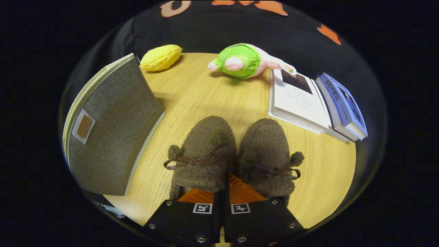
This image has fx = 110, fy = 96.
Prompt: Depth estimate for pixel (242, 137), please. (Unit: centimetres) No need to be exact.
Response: 19 cm

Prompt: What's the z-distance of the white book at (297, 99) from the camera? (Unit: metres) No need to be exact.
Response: 0.21 m

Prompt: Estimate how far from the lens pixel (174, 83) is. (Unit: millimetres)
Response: 291 mm

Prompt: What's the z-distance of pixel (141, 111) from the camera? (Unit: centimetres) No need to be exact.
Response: 15 cm

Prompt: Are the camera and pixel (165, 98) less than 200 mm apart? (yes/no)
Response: no

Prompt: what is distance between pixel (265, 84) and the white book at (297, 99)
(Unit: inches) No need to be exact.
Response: 4 in

